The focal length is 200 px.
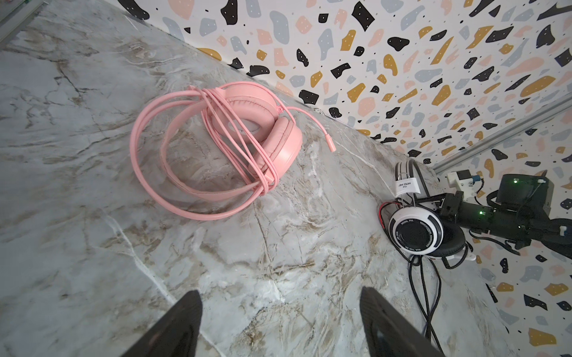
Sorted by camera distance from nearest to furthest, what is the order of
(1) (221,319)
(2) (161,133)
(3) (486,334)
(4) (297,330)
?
(1) (221,319) → (4) (297,330) → (2) (161,133) → (3) (486,334)

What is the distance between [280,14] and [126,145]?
0.36m

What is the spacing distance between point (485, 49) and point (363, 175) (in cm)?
38.0

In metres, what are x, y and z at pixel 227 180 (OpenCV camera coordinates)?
(-0.086, -0.011, 0.317)

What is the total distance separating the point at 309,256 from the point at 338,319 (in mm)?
98

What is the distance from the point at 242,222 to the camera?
0.984 feet

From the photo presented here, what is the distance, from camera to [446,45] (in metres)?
0.46

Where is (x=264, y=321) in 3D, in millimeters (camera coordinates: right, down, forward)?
(-23, 161, 259)

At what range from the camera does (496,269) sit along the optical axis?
2.148ft

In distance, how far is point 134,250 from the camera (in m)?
0.22

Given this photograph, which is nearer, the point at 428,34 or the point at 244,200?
the point at 244,200

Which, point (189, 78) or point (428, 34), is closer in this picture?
point (189, 78)

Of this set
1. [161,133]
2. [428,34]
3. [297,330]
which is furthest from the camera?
[428,34]

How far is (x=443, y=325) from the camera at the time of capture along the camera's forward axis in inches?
17.11

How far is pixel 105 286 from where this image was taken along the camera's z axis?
19.9cm

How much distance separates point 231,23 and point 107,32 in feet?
0.68

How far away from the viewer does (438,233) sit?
40.9 cm

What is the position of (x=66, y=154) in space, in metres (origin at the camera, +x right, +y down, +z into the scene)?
(-0.245, -0.036, 0.228)

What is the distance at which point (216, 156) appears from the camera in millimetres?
325

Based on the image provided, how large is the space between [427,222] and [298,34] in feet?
1.49

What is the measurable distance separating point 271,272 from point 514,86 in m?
0.79

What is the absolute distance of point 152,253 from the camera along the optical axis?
0.23 metres

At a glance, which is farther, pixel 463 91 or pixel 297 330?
pixel 463 91
